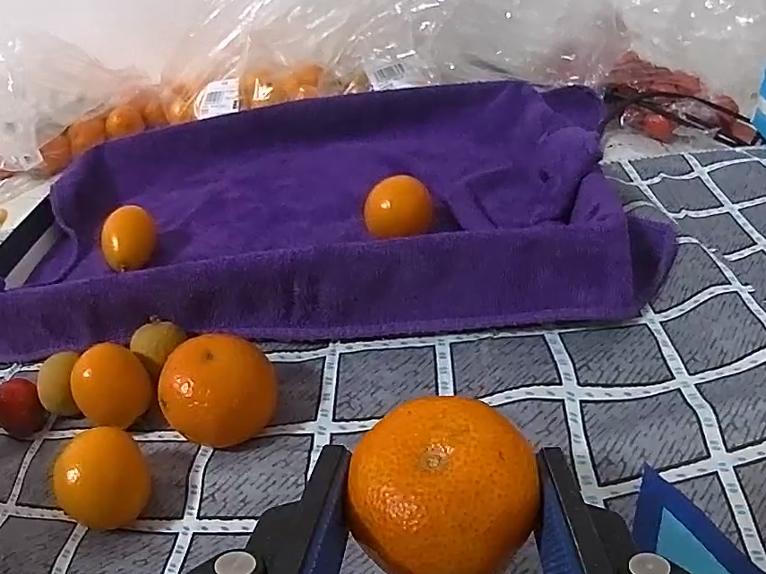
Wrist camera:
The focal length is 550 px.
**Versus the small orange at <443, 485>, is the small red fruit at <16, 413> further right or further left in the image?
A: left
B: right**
A

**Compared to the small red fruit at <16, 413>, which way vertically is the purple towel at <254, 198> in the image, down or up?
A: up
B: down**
A

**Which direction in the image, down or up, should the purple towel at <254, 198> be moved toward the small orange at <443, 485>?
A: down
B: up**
A

